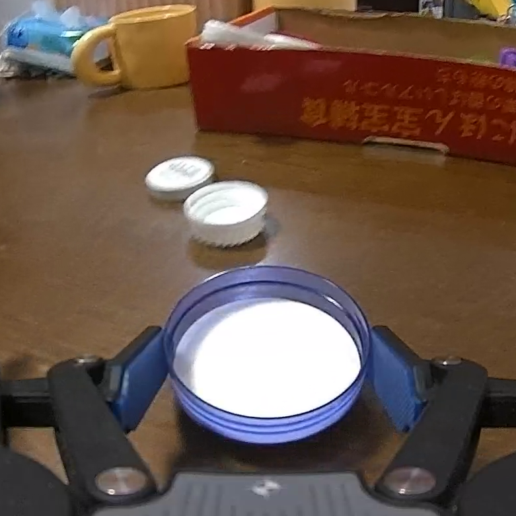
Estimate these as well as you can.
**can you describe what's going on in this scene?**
a gripper is reaching over a brown tabletop, with a round blue-rimmed piece between its two jaws. a couple of small white caps sit just beyond it. further back there's a yellow mug, a red box with writing on it and some blue and clear plastic packaging.

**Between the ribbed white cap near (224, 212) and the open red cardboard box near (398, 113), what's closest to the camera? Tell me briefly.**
Going with the ribbed white cap.

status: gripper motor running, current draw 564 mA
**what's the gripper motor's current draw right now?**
it's drawing 564 mA.

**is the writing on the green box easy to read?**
the box is actually red, and its gold writing looks upside down from here.

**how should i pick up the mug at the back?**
grab it by its handle on the left side and keep it upright as you lift.

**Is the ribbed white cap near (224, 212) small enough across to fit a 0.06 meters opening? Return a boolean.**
True

